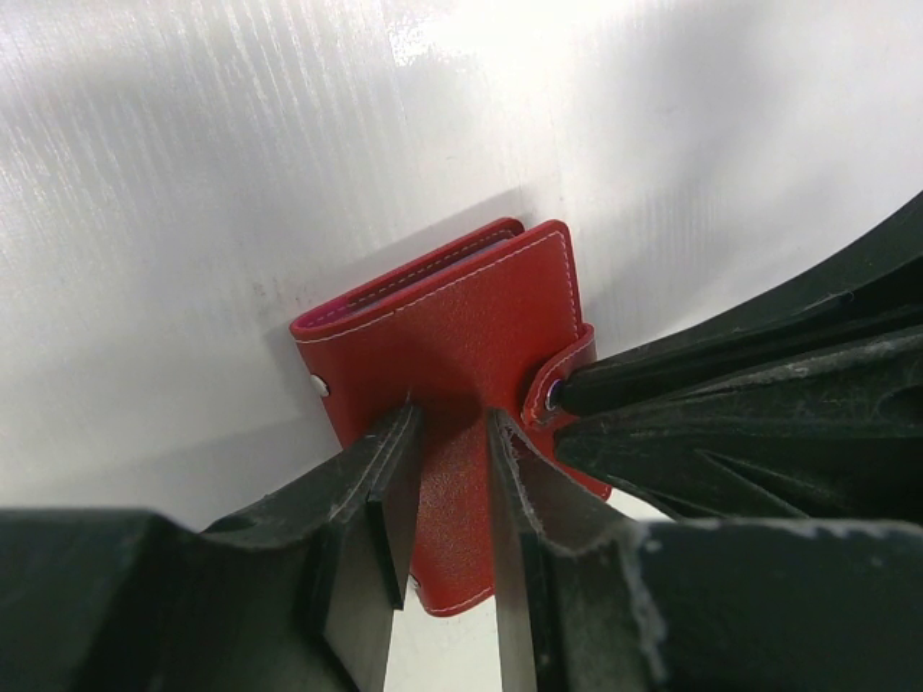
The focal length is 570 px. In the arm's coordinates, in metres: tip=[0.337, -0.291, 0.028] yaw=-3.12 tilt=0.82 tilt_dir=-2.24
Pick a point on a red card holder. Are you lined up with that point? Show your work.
Red card holder: at (469, 330)
Spot straight below the gripper: (440, 416)
Error right in the image ≈ 0.007 m
Error up in the image ≈ 0.023 m
Image right, in the arm's axes = (cos(yaw), sin(yaw)) = (cos(-3.12), sin(-3.12)) = (-1.000, -0.022)
Image up, in the arm's axes = (-sin(yaw), cos(yaw)) = (0.022, -1.000)
Move = error right · image right + error up · image up = 0.007 · (-1.000, -0.022) + 0.023 · (0.022, -1.000) = (-0.006, -0.023) m
Goal = tip + move = (0.337, -0.291) + (-0.006, -0.023) = (0.331, -0.314) m
Length of the move = √((-0.006)² + (-0.023)²) = 0.024 m
Lined up (within 0.02 m)? 0.024 ≥ 0.02, so no
